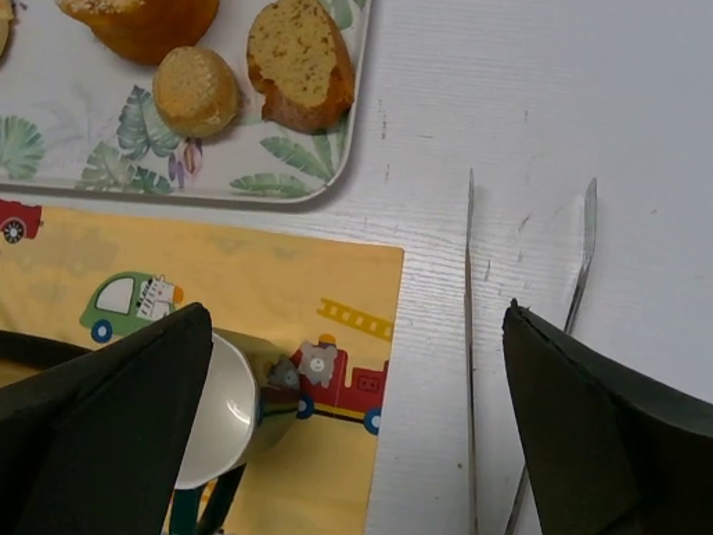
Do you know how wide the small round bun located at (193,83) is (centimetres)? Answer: The small round bun located at (193,83): about 6.1 centimetres.
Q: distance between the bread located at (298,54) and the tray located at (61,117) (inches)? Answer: Around 8.6 inches, point to point.
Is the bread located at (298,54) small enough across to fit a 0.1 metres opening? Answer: yes
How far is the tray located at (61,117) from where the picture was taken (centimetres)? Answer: It's about 45.6 centimetres away.
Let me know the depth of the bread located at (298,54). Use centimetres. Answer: It's about 40.0 centimetres away.
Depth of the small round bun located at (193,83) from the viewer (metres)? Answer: Somewhere near 0.397 metres.
